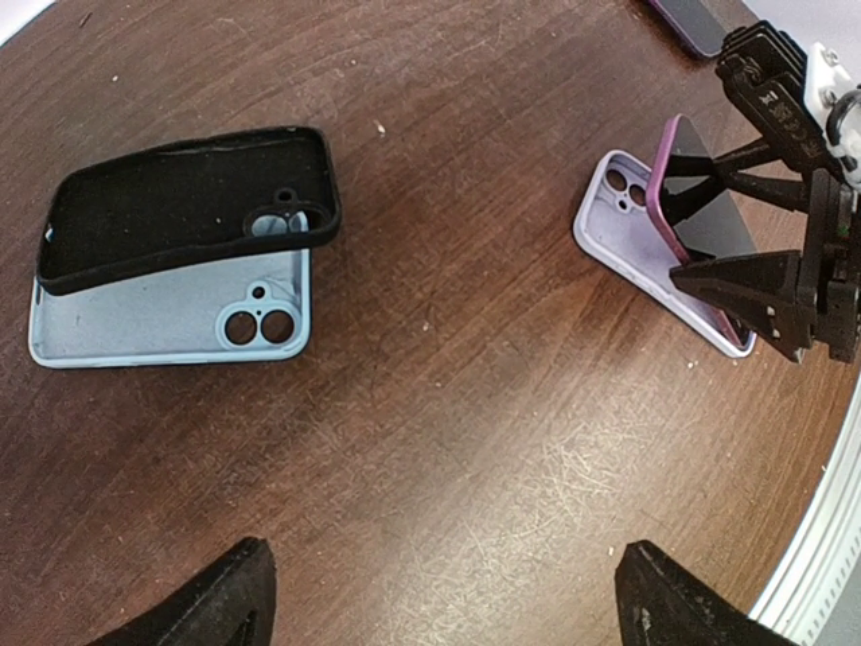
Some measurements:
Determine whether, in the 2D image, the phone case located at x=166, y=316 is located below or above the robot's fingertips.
above

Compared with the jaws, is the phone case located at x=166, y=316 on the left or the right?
left

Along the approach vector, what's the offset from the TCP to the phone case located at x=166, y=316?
11.1 centimetres

